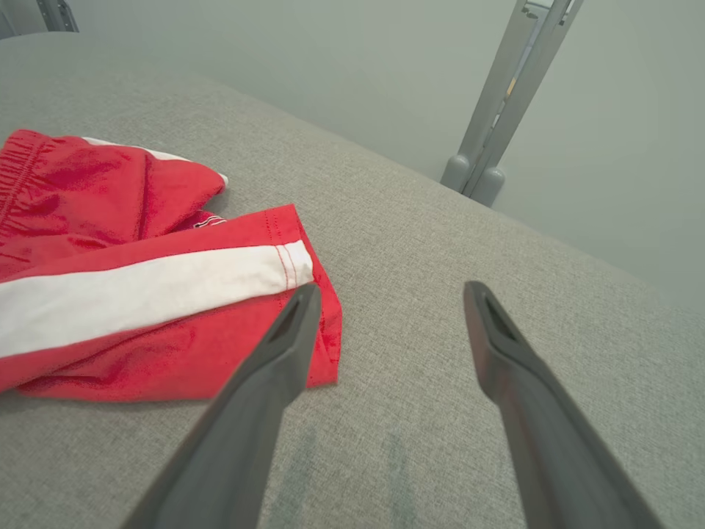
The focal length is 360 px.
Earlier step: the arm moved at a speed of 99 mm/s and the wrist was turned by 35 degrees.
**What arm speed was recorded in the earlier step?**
The arm speed was 99 mm/s.

**What's the range from the camera to point (x=341, y=369)? (in inches) Tell me briefly.**
8.6 inches, roughly.

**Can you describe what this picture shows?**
A red garment with a white stripe lies on a grey textured surface, with two dark gripper fingers in front and a pale wall and metal post behind.

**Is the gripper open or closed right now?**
It is open.

**Quick one: point (x=147, y=18) or point (x=270, y=139), which is farther out from the camera? Tell me briefly.**
Point (x=147, y=18) is the farther one.

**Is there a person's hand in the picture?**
No, there isn't.

**Can you tell how far the garment seen at (x=92, y=286) is from the camera? (in inches) Tell me briefly.**
That's 7.2 inches.

